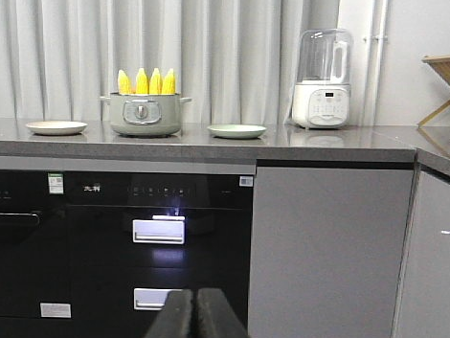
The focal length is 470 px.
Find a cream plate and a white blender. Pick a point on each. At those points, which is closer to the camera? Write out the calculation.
Cream plate: pixel (48, 128), depth ≈ 152.7 cm
White blender: pixel (321, 105), depth ≈ 177.7 cm
Depths: 152.7 < 177.7
Closer: cream plate
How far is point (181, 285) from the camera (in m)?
1.555
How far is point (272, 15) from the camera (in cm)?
187.8
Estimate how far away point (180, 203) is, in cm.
147.6
